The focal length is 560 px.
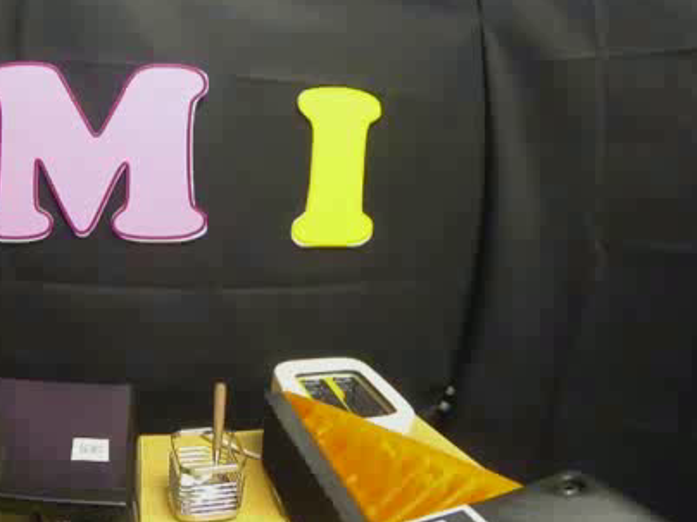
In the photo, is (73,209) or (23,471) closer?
(23,471)

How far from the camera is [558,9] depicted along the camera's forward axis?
0.972m

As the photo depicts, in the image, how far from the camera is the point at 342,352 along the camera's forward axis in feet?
3.391

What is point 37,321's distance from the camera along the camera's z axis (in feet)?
2.522

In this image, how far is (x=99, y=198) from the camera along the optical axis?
78.4 cm

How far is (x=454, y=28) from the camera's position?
106.3cm

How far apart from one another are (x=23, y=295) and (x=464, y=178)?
84.4cm

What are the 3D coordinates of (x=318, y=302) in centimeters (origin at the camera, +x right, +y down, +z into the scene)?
(-5.0, 8.2, 99.1)

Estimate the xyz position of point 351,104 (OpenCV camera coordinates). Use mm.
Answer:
(14, -309, 964)

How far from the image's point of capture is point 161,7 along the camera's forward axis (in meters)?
0.777

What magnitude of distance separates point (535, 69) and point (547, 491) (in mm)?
1102

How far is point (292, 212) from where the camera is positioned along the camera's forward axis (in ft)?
3.083

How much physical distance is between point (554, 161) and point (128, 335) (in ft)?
2.753

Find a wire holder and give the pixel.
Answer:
(207, 476)

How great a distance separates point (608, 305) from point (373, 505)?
0.986 metres

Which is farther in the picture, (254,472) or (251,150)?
(251,150)

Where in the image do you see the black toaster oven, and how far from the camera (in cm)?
(40, 488), 32.3 cm

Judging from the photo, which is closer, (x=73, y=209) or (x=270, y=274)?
(x=73, y=209)

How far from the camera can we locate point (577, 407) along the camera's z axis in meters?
0.992

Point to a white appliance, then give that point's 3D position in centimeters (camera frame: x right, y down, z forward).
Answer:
(347, 390), at (0.8, 17.4, 65.9)
